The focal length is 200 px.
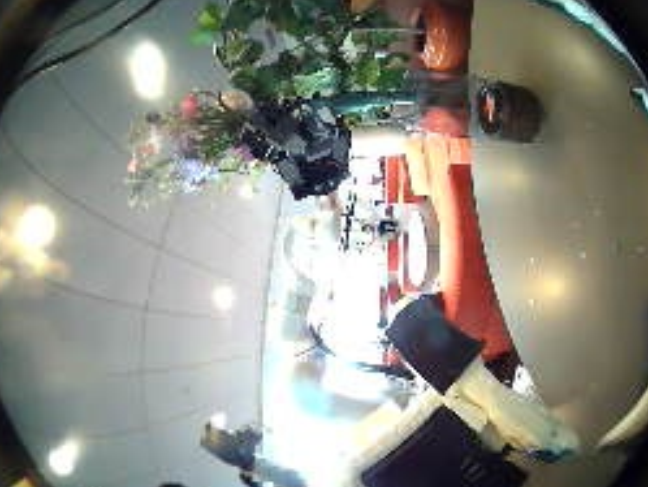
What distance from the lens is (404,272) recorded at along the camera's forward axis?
3.087 m

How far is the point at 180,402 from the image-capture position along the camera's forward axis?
134.7 cm

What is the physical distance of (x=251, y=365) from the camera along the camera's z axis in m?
2.643

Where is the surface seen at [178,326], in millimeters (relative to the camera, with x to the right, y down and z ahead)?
(-1451, 804, 1572)

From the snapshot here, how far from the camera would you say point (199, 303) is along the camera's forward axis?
6.178 feet

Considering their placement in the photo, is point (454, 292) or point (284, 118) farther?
point (454, 292)

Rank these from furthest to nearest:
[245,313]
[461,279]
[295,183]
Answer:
[245,313] > [461,279] > [295,183]

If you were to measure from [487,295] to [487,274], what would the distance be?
11.3 centimetres

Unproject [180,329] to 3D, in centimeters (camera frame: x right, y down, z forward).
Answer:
(-144.6, 84.2, 160.0)

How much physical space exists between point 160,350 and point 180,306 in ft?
1.596

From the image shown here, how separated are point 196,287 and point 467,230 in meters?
2.382

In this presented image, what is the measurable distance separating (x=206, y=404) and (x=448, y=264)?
9.280 feet

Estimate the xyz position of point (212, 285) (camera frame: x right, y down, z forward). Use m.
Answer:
(-1.321, 0.478, 2.106)

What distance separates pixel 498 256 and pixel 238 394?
3291 mm

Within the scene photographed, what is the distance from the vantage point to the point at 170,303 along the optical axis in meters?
1.527

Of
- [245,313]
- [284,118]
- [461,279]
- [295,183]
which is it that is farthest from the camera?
[245,313]

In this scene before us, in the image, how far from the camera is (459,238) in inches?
32.68

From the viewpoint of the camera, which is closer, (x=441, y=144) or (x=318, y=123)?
(x=318, y=123)

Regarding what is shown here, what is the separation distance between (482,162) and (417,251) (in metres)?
1.759

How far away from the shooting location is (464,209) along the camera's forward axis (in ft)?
2.681

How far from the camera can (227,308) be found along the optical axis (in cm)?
233.4

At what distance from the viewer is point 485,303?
2.586ft

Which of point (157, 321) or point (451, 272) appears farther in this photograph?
point (157, 321)
